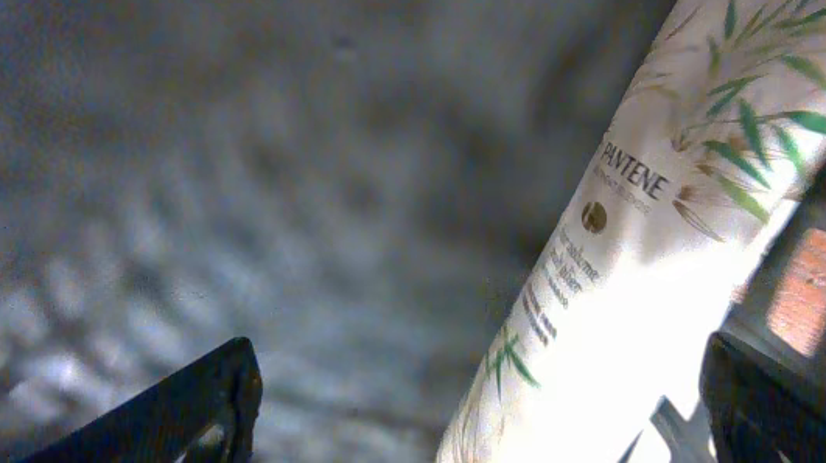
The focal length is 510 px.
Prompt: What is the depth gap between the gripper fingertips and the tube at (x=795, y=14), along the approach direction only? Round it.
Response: 2in

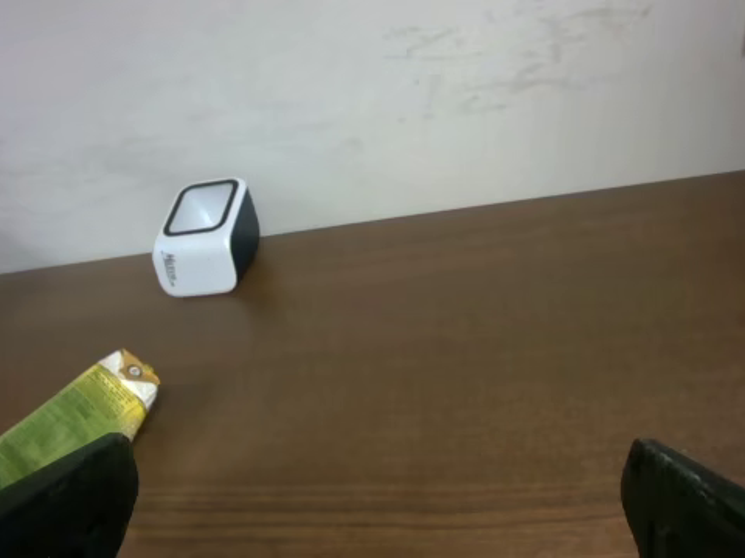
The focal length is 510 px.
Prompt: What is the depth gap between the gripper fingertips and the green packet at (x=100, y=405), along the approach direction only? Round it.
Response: 8in

